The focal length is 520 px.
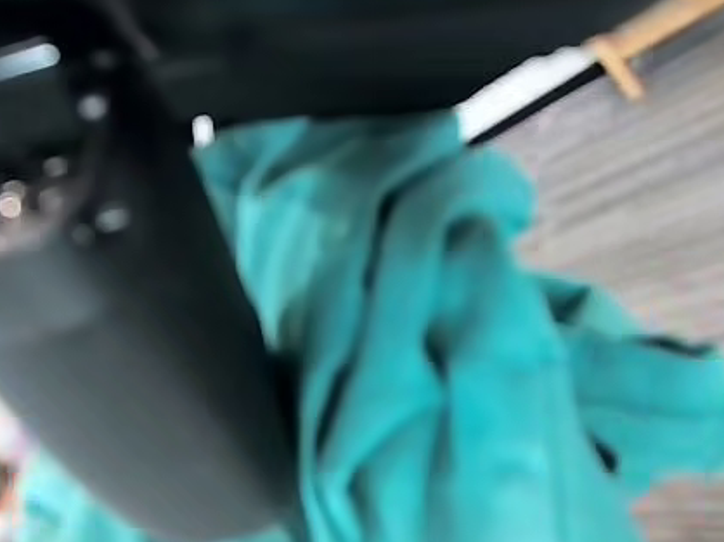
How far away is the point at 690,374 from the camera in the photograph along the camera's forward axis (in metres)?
0.13

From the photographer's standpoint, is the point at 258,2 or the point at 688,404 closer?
the point at 258,2

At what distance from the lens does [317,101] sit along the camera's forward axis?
0.09m

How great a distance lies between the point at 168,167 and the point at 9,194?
18mm

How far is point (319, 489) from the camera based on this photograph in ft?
0.28

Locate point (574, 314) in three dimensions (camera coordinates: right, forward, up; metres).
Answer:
(0.048, 0.126, -0.010)

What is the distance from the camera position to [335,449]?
8.5 cm

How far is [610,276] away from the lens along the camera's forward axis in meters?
1.01

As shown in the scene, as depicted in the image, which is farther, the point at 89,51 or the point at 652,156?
the point at 652,156

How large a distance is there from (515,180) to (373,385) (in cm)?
4.9

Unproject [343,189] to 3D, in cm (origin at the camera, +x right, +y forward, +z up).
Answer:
(-0.4, 9.6, 1.5)

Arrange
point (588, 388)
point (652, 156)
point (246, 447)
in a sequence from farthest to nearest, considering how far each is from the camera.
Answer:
point (652, 156) > point (588, 388) > point (246, 447)

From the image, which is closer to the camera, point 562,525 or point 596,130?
point 562,525

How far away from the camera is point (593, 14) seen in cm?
6.7

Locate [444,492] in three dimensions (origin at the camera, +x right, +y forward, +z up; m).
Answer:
(0.013, 0.087, -0.035)

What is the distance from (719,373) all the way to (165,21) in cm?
13.6

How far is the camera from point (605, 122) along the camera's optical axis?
1.21 metres

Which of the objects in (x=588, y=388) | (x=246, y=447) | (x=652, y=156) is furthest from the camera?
(x=652, y=156)

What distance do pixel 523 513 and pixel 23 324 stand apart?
76mm

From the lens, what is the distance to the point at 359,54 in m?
0.07

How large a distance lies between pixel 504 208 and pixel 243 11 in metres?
0.06

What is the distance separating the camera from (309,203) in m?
0.10
